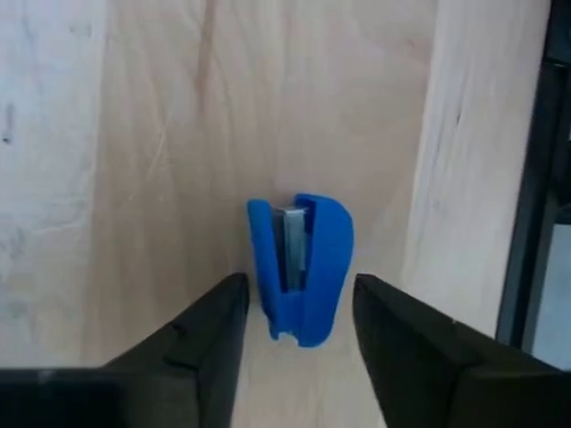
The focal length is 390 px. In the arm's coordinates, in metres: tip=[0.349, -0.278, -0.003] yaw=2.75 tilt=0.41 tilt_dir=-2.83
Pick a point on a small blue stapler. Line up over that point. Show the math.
Small blue stapler: pixel (300, 268)
Spot straight below the gripper: (294, 285)
Error right in the image ≈ -0.010 m
Error up in the image ≈ 0.011 m
Image right, in the arm's axes = (cos(yaw), sin(yaw)) = (cos(2.75), sin(2.75)) = (-0.924, 0.382)
Image up, in the arm's axes = (-sin(yaw), cos(yaw)) = (-0.382, -0.924)
Move = error right * image right + error up * image up = -0.010 * (-0.924, 0.382) + 0.011 * (-0.382, -0.924) = (0.005, -0.014) m
Target = tip + move = (0.349, -0.278) + (0.005, -0.014) = (0.354, -0.292) m
Distance to move = sqrt(0.005^2 + (-0.014)^2) = 0.015 m
Lined up already (within 0.02 m)? 0.015 < 0.02, so yes
